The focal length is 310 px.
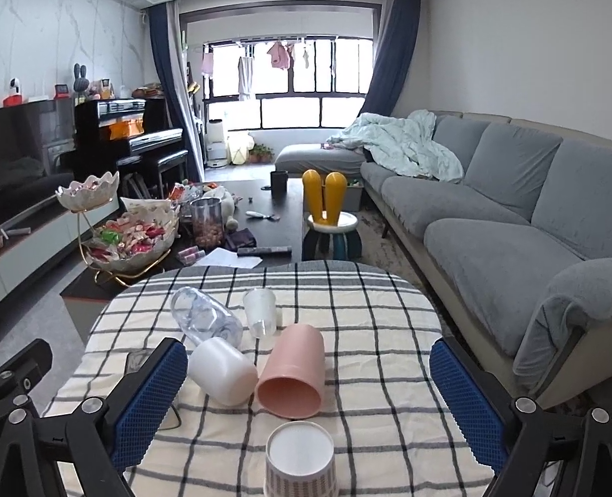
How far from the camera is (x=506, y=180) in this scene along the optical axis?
4.586 ft

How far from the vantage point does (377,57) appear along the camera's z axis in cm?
285.7

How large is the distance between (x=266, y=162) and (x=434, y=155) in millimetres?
3192

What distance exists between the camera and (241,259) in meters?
0.844

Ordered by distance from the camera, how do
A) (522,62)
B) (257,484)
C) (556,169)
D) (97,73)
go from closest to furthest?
(257,484), (556,169), (522,62), (97,73)

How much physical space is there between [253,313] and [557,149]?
1604 millimetres

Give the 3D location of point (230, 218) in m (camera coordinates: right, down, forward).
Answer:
(-0.275, -0.109, 1.091)

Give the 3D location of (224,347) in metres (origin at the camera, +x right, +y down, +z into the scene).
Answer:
(-0.095, 0.115, 0.338)

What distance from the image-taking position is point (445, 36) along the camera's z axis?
7.736 feet

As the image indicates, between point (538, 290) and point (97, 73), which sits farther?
point (97, 73)

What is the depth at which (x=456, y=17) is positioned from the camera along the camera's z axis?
2.035m

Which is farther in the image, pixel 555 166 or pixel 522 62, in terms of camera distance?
pixel 522 62

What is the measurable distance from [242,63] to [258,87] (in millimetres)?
479

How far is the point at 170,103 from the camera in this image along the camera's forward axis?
3.030 m

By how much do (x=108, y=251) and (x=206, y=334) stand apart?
0.517 metres

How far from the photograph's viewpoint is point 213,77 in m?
3.941

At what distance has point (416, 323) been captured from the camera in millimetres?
461

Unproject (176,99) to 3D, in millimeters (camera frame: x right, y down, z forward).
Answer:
(-1477, -1711, 3001)

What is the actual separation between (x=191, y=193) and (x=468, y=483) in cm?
129.7

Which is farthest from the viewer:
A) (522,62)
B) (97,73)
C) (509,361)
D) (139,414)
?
(97,73)

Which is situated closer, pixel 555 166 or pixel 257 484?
pixel 257 484

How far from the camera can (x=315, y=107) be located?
4.385 m

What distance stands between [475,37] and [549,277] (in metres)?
2.325
